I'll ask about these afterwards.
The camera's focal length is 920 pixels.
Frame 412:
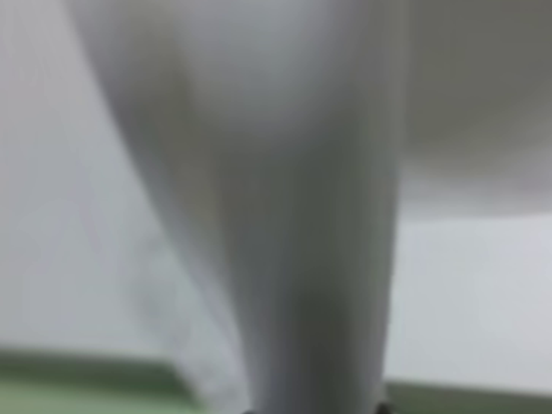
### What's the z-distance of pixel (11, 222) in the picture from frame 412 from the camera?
27.1 cm, roughly.

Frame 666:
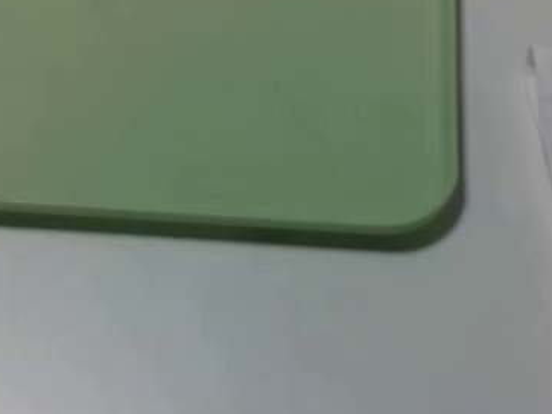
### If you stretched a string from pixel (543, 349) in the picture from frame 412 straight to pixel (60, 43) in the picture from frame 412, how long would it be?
Roughly 14.1 cm in a straight line.

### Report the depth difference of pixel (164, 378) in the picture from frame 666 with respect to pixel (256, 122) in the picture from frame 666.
Approximately -5.7 cm.

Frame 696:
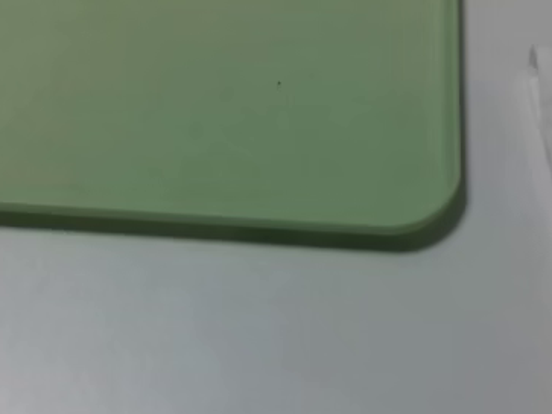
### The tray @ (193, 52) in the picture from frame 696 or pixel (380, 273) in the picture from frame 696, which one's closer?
The nearer one is pixel (380, 273) in the picture from frame 696.

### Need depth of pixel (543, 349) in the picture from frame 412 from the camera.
It's roughly 20.2 cm from the lens.

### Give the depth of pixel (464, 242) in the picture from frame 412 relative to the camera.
It's about 20.6 cm away.

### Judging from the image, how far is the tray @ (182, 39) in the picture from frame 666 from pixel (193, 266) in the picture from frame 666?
Close to 11.3 cm.

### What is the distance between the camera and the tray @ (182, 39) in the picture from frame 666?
41.4 cm.

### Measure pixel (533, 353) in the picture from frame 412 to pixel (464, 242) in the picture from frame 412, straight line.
~2.9 cm

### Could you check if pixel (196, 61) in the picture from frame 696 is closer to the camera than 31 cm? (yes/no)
no

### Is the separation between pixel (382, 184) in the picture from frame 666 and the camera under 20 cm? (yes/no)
no

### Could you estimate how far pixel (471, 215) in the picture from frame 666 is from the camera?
The camera is 36.8 cm from pixel (471, 215) in the picture from frame 666.

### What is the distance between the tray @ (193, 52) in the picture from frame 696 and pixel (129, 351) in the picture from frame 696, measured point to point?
Just about 14.1 cm.

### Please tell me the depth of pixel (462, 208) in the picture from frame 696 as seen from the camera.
I'd estimate 36.9 cm.

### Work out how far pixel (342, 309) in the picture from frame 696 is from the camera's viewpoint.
34.6 cm, roughly.

